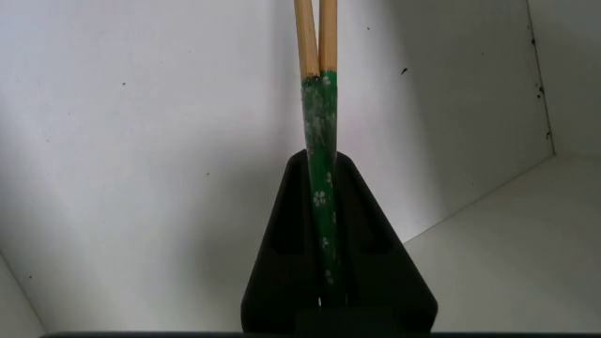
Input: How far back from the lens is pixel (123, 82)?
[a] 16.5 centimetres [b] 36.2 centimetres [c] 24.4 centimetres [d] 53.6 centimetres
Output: a
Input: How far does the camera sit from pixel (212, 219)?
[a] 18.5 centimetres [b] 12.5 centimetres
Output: a
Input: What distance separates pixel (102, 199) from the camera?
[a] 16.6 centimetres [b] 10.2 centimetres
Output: a
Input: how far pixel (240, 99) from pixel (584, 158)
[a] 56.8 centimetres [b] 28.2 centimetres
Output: b
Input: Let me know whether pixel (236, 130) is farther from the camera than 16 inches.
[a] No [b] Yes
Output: a
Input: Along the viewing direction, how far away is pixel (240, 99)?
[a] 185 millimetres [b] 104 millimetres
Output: a
